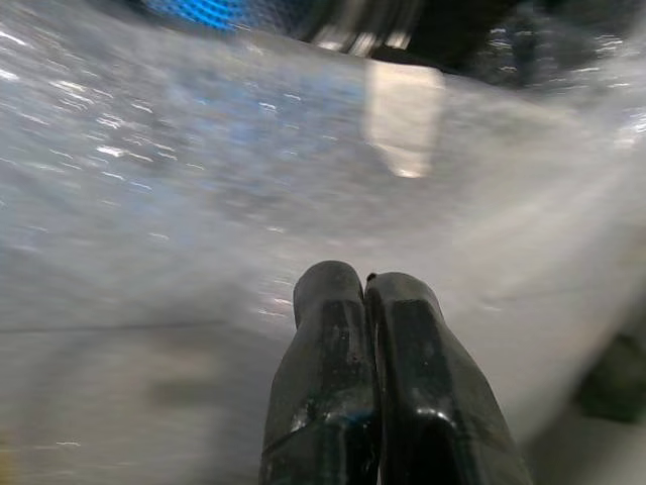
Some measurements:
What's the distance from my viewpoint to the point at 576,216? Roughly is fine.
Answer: About 22 centimeters.
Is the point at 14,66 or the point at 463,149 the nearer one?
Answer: That would be the point at 14,66.
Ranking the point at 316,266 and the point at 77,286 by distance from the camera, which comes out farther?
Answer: I think the point at 77,286.
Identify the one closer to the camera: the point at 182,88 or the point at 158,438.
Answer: The point at 182,88, by the look of it.
